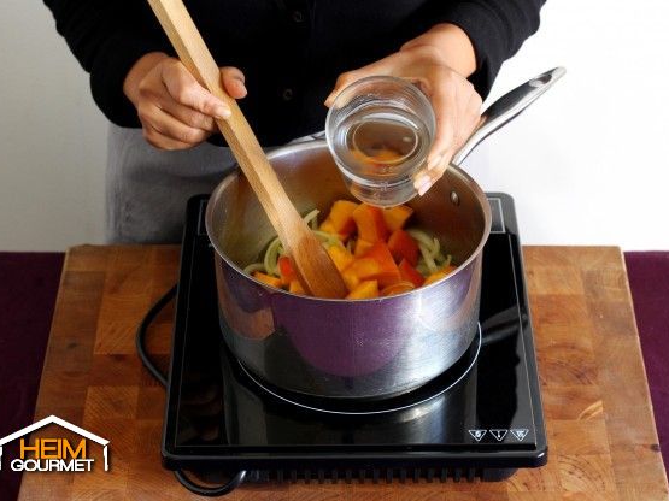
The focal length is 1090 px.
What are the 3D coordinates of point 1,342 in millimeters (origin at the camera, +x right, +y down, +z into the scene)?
(-422, 117, 1384)

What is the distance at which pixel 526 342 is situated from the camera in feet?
3.32

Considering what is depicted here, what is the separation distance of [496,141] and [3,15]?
859 mm

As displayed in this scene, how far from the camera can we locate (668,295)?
1436mm

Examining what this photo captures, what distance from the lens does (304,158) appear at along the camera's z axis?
3.41 feet

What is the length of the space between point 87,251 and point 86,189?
2.53 ft

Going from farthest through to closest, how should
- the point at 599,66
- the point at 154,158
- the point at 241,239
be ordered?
the point at 599,66, the point at 154,158, the point at 241,239

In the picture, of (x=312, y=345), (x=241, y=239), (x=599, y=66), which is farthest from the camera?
(x=599, y=66)

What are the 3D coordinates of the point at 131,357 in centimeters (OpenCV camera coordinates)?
(-20, 11, 109)

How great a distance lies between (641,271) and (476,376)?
57 centimetres

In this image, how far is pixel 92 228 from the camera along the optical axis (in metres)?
1.96

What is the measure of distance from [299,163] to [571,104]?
3.19 feet

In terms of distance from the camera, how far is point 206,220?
94 centimetres

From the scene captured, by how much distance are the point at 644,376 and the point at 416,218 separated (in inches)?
10.7

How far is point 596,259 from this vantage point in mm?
1170

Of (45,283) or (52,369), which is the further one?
(45,283)

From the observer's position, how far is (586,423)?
102 cm

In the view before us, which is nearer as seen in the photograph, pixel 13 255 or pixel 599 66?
pixel 13 255

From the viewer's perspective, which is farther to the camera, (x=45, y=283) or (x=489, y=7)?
(x=45, y=283)

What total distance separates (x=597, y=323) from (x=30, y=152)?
1161 millimetres

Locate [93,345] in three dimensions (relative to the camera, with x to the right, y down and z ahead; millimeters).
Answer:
(-244, 96, 1103)

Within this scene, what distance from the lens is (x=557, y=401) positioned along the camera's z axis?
40.9 inches

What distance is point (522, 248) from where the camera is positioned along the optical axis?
1168 mm
